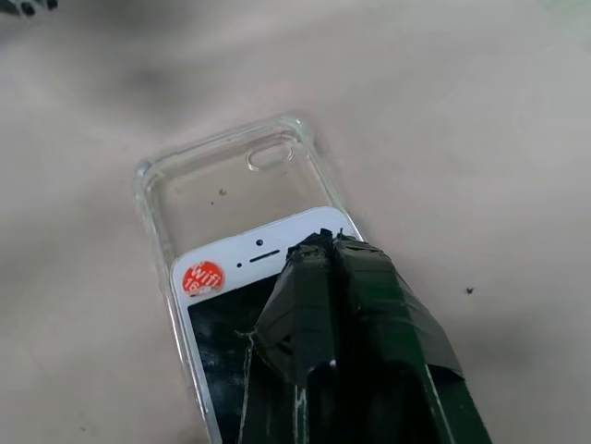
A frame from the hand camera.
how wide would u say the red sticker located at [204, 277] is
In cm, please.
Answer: Approximately 1.2 cm.
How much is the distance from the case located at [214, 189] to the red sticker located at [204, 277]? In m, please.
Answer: It's about 0.030 m.
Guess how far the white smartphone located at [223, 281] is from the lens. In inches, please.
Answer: 4.0 in from the camera.
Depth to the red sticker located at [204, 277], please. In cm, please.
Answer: The red sticker located at [204, 277] sits about 10.1 cm away.
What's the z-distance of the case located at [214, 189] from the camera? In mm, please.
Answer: Depth: 117 mm.
